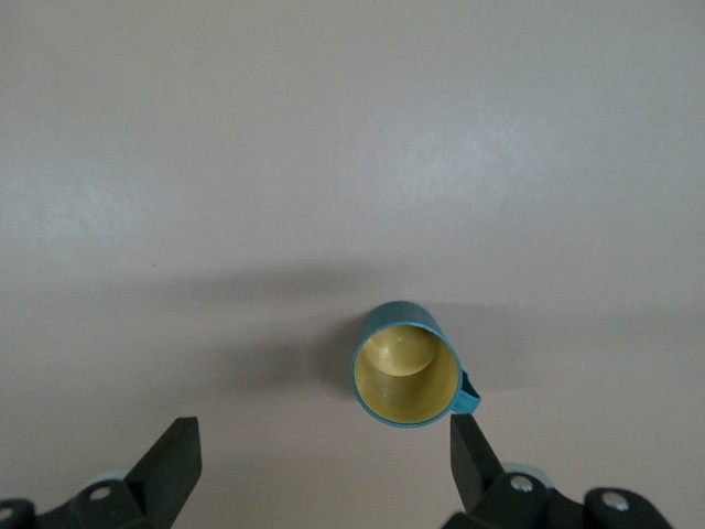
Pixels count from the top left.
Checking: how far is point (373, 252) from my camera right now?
39.8 cm

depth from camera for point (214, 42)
38.4 cm

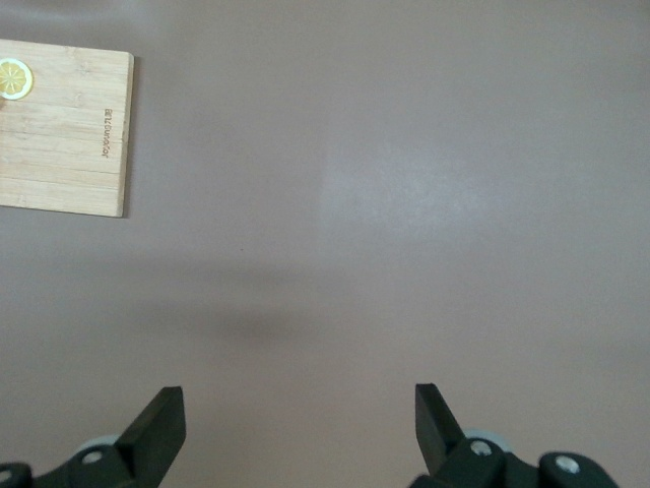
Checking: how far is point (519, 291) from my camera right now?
58.1 cm

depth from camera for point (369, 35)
56.7 cm

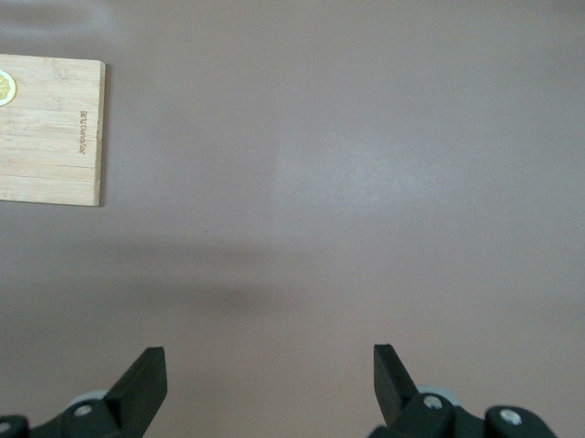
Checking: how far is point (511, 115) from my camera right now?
57.2 cm

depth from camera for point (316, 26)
57.5 cm

